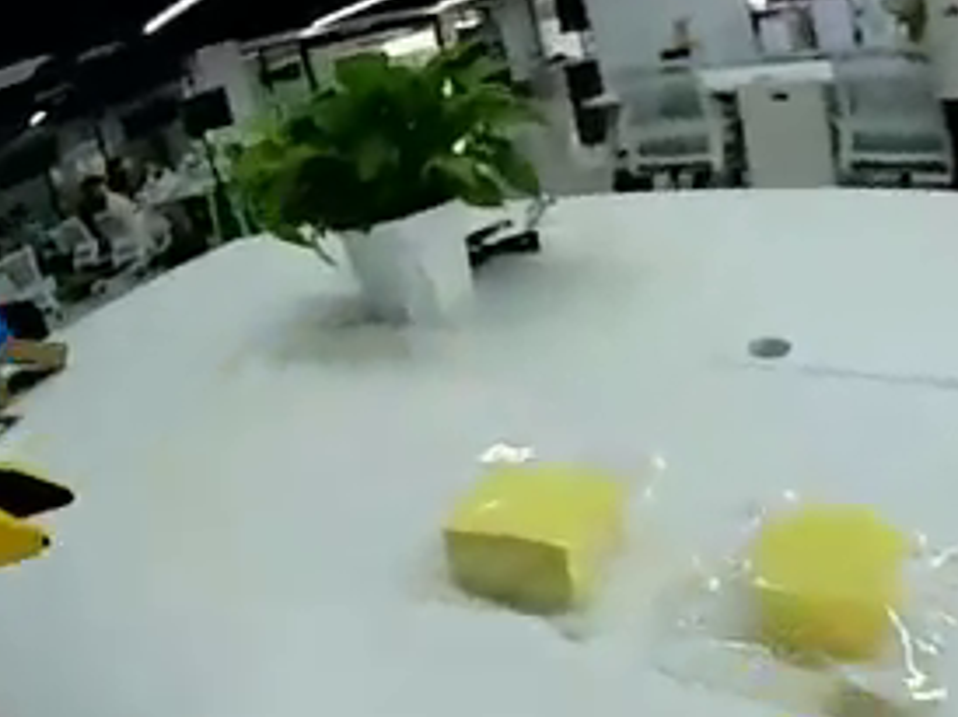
[request] For a time-of-flight sensor at the lens, would the yellow block located at (533, 533) or the potted plant return its echo later? Answer the yellow block located at (533, 533) or the potted plant.
[reply] the potted plant
[request] With zero at the image's left edge, would a horizontal ruler reading at the potted plant exceed one at the yellow block located at (533, 533)?
[reply] no
[request] If a sheet were pulled sideways across the picture so it covered the yellow block located at (533, 533) before the potted plant, which side would it come from, right or left?
[reply] right
[request] In a top-to-bottom list of what's in the photo, would the yellow block located at (533, 533) be placed ahead of the potted plant?
[reply] no
[request] If you slide a sheet of paper up over the printed photo from its bottom edge, which of the potted plant or the yellow block located at (533, 533) gets hidden first?
[reply] the yellow block
